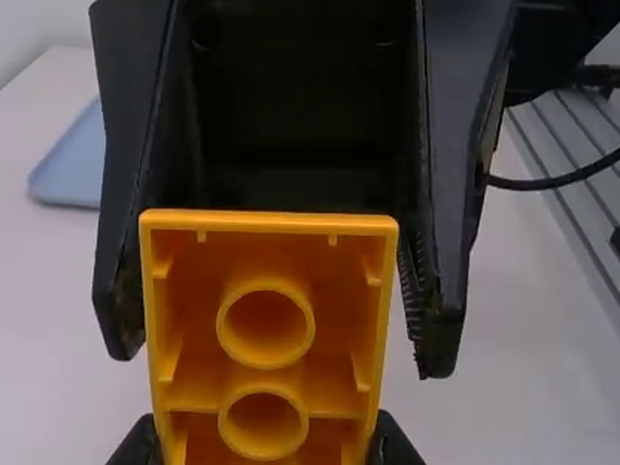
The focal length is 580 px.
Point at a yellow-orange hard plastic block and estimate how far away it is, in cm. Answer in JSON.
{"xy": [269, 304], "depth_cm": 8.4}
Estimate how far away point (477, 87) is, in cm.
10.1
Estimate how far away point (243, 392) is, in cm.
8.1
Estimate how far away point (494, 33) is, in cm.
10.9
